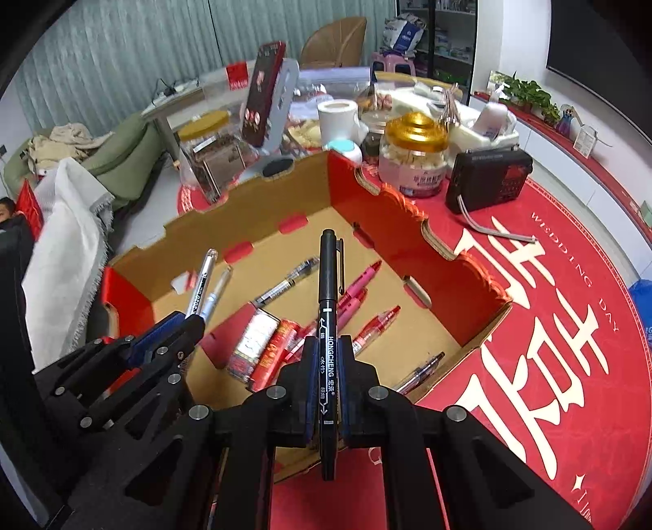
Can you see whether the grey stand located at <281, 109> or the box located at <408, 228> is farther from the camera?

The grey stand.

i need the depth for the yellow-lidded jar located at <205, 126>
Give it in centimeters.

34.6 centimeters.

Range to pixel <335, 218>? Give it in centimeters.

31.5 centimeters.

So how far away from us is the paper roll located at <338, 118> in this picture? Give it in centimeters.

32.1 centimeters.

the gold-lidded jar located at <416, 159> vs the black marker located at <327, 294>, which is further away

The gold-lidded jar.

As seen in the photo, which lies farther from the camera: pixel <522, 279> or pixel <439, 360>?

Pixel <522, 279>.

